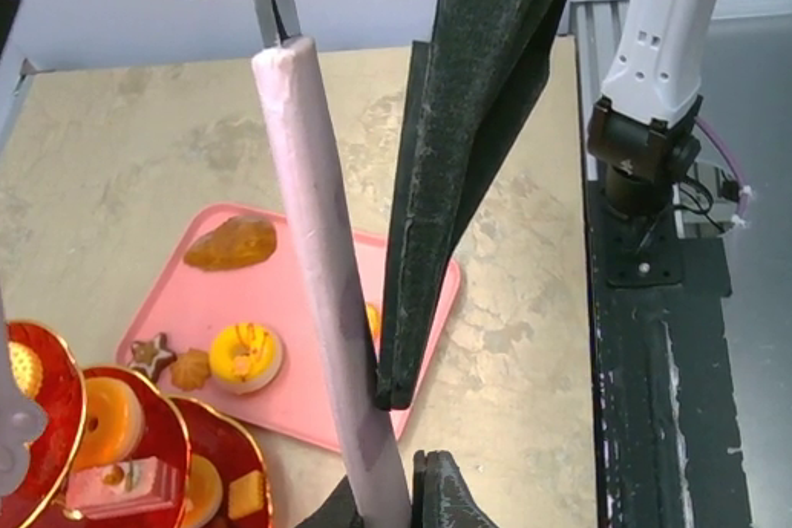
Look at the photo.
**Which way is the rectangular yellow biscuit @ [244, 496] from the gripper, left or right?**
left

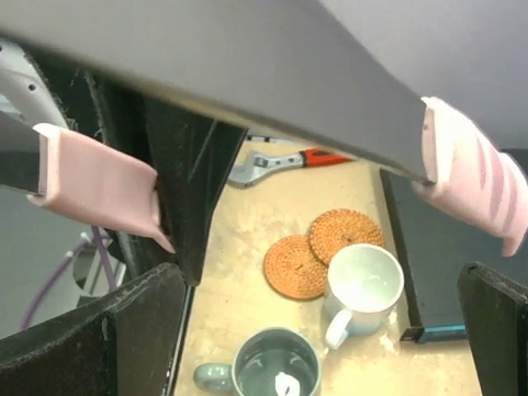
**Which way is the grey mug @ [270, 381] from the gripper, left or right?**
left

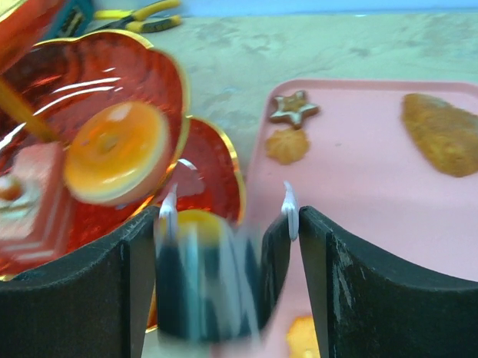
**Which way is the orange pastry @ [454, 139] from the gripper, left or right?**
right

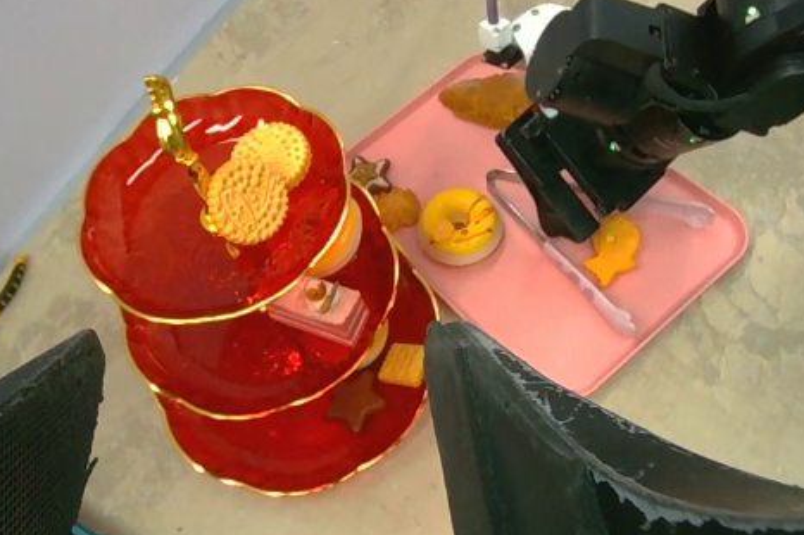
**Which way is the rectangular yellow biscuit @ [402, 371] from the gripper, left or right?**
right

